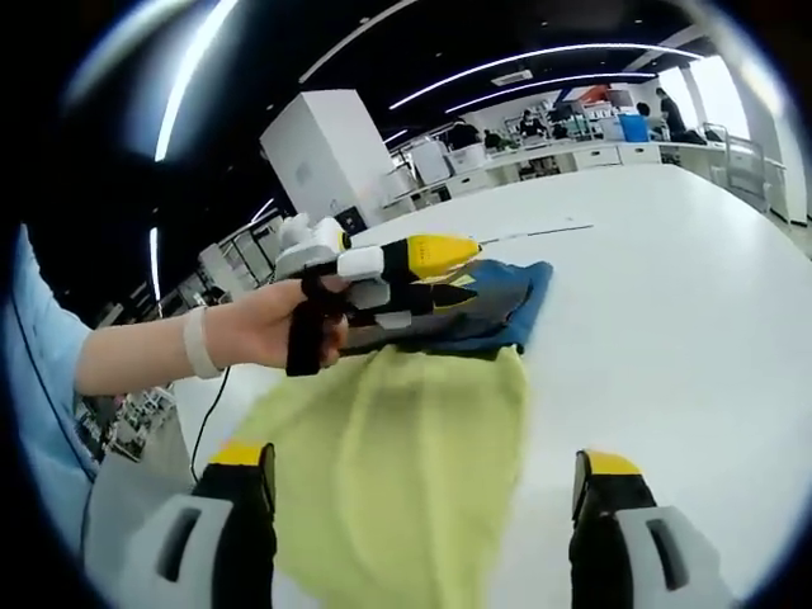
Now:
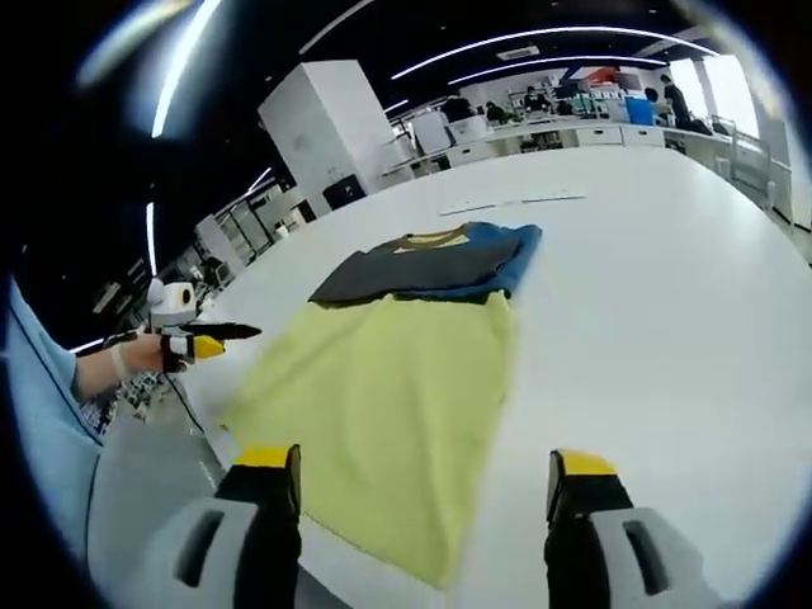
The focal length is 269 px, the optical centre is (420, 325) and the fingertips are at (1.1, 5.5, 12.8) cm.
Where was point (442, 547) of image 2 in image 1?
out of view
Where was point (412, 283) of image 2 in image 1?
[415, 332]
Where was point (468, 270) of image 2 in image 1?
[475, 319]
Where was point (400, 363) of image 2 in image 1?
[401, 431]
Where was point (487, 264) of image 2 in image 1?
[496, 313]
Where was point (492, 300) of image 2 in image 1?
[504, 356]
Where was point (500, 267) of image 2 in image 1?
[511, 315]
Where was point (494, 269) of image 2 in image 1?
[504, 319]
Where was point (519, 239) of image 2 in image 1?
[529, 280]
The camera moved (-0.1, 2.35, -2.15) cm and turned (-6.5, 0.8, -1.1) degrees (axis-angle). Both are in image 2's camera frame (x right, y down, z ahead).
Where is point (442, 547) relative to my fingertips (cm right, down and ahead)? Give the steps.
In image 1: out of view, so can't triangulate
Estimated depth ≈ 10.4 cm
Right of the camera ≈ 1.2 cm
Down from the camera ≈ 11.6 cm
Offset = (right, down, depth) − fingertips = (1.2, 11.6, 10.4) − (1.1, 5.5, 12.8) = (0.1, 6.1, -2.4) cm
Would closing now pinch that exact spot? no
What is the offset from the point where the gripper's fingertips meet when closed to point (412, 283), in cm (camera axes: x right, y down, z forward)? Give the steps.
In image 1: (415, 332)
Lens distortion: small
Corrected for the turn = (415, 332) rotated by (6.5, -0.8, 1.1) degrees = (411, 301)
Disparity in y = 301 − 283 = 18 px
Pixels from centre = 301 − 325 = -24 px
Depth = (focal length × move down − pixels from centre × move ahead) / disparity = (269 × 2.35 − (-24) × (-2.15)) / 18 = (632.15 − 51.6) / 18 = 580.55 / 18 = 32.3 cm
Right of the camera = (x − centre x) × depth / focal length = (412 − 420) × 32.3 / 269 = -1.0 cm
Down from the camera = (y − centre y) × depth / focal length = (283 − 325) × 32.3 / 269 = -5.0 cm
Offset = (right, down, depth) − fingertips = (-1.0, -5.0, 32.3) − (1.1, 5.5, 12.8) = (-2.1, -10.5, 19.5) cm
Would closing now pinch that exact spot? no
